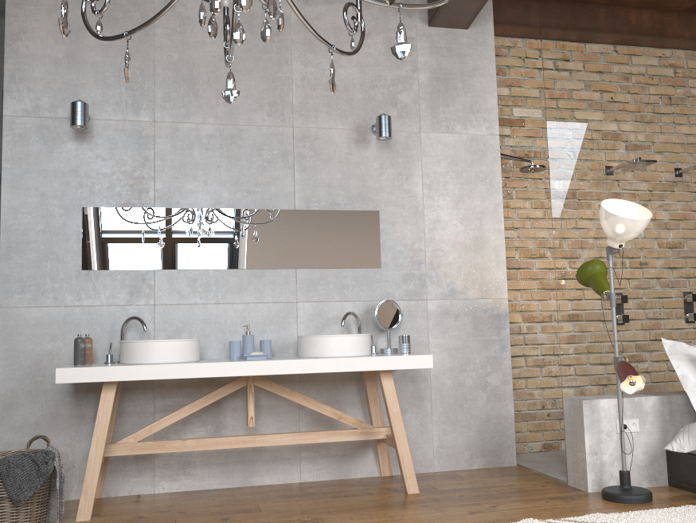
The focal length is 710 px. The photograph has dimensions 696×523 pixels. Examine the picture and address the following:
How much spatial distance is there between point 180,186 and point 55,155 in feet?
2.45

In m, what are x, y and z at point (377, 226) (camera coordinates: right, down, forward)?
(0.19, -0.23, 4.61)

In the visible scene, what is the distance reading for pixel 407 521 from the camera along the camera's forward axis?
3.37 metres

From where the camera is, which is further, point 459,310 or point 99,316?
point 459,310

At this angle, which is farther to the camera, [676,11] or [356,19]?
[676,11]

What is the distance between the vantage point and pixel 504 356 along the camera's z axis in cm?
473

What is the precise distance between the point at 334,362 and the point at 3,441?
1.93 meters

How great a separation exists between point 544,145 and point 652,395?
7.15ft

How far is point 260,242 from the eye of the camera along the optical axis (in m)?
4.42

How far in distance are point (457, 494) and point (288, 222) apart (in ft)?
6.26

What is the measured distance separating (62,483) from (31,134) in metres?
2.03

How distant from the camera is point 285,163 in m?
4.52

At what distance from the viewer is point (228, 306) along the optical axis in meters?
4.34

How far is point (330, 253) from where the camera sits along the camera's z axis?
178 inches

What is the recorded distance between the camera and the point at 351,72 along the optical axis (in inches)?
185

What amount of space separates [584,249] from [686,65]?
1.45 metres

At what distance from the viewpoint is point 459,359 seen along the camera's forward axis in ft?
15.3

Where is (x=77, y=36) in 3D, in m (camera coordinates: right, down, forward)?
(-1.65, -1.38, 4.30)

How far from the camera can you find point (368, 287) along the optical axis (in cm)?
456

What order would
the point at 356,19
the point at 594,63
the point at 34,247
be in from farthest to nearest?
the point at 594,63, the point at 34,247, the point at 356,19

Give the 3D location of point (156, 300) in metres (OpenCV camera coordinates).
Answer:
(-1.15, 0.24, 4.25)

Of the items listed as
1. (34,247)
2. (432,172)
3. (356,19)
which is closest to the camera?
(356,19)
